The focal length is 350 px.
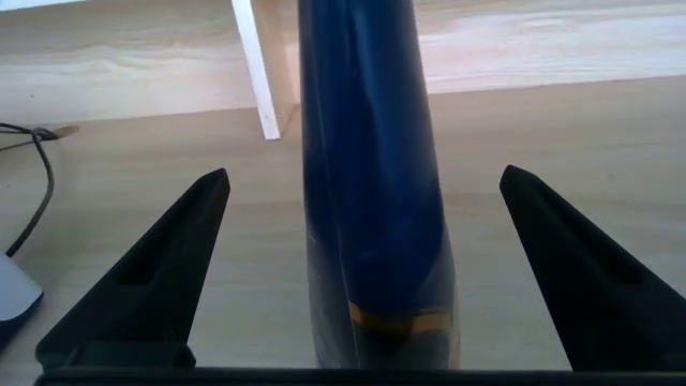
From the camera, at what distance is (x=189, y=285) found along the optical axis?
9.0 cm

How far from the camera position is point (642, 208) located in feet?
0.87

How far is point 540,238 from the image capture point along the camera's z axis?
9.7 cm

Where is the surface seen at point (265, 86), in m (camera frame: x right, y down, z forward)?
(-0.088, -0.120, 0.399)

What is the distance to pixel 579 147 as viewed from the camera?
1.105 ft

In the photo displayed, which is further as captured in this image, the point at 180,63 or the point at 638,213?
the point at 180,63

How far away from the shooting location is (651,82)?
1.408ft

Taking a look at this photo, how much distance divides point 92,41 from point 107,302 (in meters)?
0.59

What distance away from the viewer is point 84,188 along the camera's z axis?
0.40 m

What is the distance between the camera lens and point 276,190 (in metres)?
0.34

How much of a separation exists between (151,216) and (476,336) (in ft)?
0.98

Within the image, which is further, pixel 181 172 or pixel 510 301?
pixel 181 172

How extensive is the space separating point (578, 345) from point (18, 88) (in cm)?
78.2

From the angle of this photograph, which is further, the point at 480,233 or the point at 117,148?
the point at 117,148

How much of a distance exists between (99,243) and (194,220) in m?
0.28

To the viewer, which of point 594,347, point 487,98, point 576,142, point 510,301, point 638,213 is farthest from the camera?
point 487,98

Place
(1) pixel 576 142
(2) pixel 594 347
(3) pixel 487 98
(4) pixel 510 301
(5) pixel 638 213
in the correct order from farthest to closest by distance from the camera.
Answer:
(3) pixel 487 98 > (1) pixel 576 142 > (5) pixel 638 213 > (4) pixel 510 301 > (2) pixel 594 347

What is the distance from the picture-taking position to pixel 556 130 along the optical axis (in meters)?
0.36

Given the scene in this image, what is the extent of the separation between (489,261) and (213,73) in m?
0.46

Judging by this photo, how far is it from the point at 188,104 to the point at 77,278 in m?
0.34

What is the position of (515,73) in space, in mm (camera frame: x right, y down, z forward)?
(219, -152, 452)

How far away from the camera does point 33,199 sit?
389mm

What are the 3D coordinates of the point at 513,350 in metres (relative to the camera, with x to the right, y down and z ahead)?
(0.092, 0.086, 0.191)
